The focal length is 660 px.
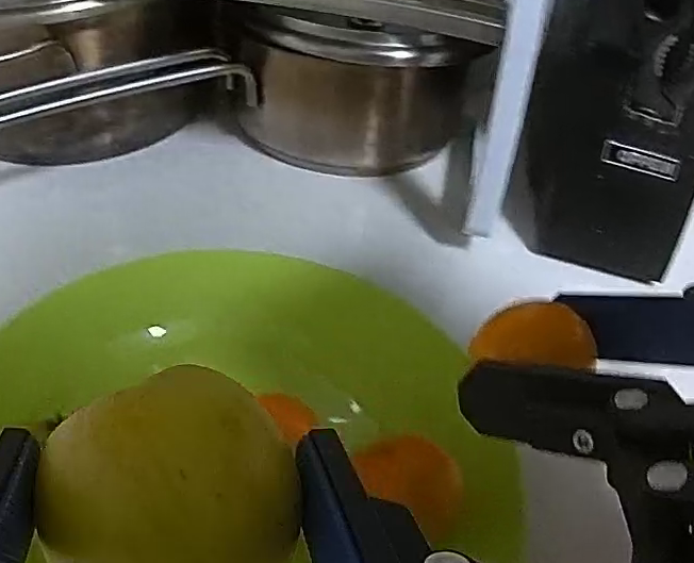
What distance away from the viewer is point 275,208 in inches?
14.01

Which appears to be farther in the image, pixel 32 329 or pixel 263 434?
pixel 32 329

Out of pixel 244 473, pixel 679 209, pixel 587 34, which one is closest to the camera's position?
pixel 244 473

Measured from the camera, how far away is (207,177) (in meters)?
0.371

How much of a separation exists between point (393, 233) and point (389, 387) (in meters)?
0.113

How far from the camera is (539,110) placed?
1.262 ft

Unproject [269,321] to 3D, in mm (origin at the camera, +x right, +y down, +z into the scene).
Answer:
(-33, 17, 278)

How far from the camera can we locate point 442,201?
379 mm

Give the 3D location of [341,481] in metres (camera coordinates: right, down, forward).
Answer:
(0.000, 0.032, 0.104)

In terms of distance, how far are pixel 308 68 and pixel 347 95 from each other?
2.6cm

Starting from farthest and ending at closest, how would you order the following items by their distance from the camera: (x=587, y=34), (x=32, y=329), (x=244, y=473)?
(x=587, y=34) > (x=32, y=329) > (x=244, y=473)

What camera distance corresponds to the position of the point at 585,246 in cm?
34.3

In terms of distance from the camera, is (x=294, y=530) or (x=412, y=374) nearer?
(x=294, y=530)

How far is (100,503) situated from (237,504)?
2.2 cm

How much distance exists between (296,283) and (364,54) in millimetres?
124

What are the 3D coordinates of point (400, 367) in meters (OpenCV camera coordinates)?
(0.023, 0.035, 0.265)

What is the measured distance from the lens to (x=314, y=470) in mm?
109

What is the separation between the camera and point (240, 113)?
0.388 meters

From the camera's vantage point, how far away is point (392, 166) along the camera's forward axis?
38.6cm

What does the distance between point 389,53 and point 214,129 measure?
142 mm

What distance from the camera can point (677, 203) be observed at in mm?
317

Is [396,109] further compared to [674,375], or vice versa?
[396,109]

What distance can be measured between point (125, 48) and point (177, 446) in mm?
289
